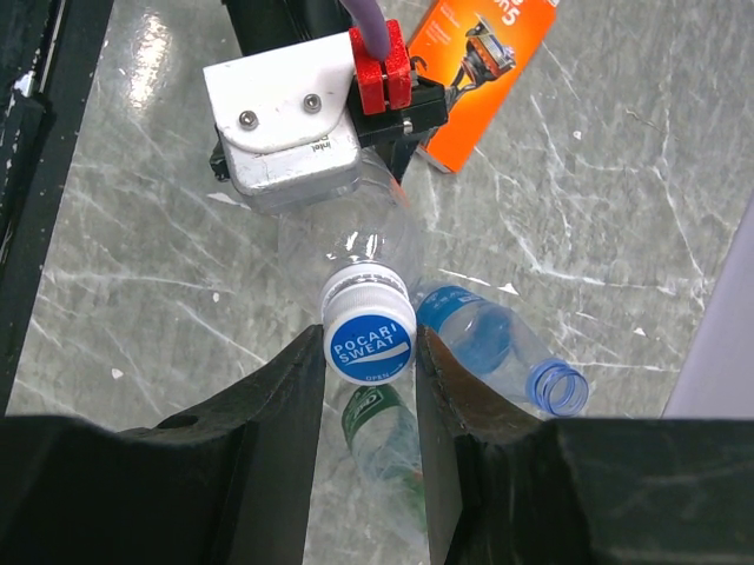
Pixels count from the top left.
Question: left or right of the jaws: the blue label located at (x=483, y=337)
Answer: Right, no doubt.

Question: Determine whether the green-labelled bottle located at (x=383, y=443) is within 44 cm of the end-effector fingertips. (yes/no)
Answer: Yes.

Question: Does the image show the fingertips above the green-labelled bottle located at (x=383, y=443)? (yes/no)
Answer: Yes.

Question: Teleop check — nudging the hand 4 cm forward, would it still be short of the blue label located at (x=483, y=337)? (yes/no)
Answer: Yes.

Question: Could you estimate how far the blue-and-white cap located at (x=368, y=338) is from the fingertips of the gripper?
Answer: I estimate 0.4 in.

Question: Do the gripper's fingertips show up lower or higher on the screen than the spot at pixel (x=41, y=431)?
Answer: In the shot, the gripper's fingertips appear higher than the spot at pixel (x=41, y=431).

